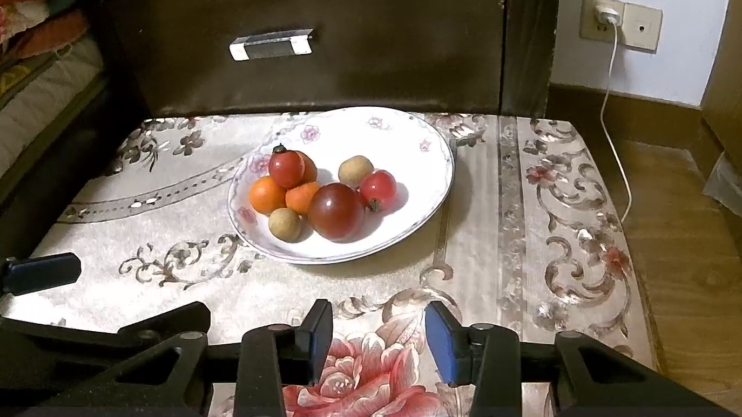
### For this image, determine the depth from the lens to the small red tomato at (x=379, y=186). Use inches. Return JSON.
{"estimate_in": 11.5}

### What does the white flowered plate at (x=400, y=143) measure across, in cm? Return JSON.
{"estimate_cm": 17.7}

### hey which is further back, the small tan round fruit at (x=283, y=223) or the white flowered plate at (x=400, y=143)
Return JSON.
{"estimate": "white flowered plate"}

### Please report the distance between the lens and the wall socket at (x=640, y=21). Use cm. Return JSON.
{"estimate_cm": 57.2}

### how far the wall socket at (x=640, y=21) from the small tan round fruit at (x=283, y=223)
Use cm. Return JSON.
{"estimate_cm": 72.8}

